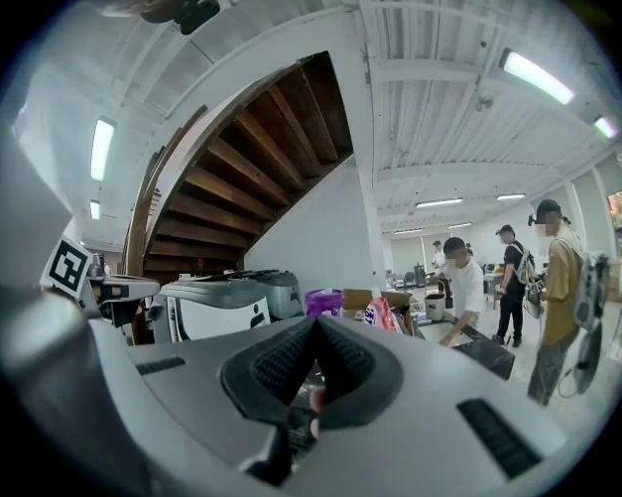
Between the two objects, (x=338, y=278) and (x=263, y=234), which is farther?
(x=263, y=234)

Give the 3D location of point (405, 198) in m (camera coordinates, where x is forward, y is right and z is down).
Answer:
(3.137, 2.272, -1.192)

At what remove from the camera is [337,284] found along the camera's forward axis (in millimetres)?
1684

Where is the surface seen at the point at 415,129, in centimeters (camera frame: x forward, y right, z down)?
(125.7, 123.6, -142.1)

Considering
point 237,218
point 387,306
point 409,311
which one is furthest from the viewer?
point 237,218

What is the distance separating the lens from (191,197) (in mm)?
1075

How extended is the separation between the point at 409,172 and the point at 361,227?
1469mm

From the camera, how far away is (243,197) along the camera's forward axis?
1.395m

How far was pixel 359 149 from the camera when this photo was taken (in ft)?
4.660

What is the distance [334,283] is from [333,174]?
135.4 centimetres

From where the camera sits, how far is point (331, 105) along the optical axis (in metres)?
1.045

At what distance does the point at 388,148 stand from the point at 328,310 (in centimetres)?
216.7

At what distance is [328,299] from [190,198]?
4.477ft

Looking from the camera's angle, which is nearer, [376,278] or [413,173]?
[376,278]

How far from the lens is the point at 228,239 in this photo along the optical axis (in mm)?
1729

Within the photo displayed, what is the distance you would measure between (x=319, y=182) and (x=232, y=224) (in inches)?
45.73

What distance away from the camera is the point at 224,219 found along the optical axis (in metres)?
1.425

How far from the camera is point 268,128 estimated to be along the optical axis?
0.990 metres

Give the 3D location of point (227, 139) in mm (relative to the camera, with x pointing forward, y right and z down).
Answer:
(904, -643, -823)

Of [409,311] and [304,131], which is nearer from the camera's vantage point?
[409,311]

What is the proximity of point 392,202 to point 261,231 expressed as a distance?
10.482ft

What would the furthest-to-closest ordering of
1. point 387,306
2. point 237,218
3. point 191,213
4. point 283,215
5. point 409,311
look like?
point 283,215 → point 237,218 → point 191,213 → point 409,311 → point 387,306

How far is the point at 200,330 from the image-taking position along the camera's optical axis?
1.784ft
